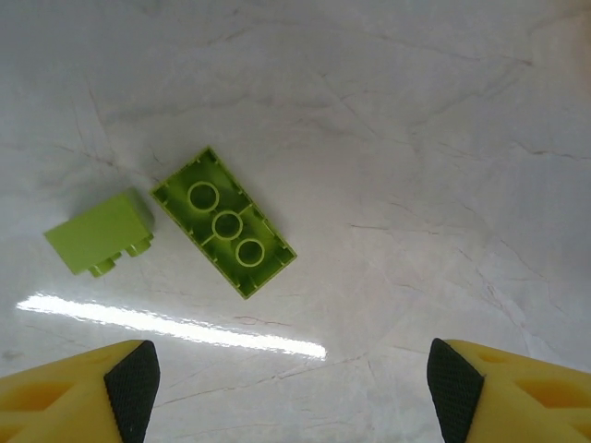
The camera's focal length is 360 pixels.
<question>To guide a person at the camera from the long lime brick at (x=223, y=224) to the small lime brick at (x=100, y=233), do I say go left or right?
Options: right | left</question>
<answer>left</answer>
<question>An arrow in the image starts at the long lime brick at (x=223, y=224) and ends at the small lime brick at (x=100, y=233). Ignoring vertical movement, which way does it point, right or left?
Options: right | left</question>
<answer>left</answer>
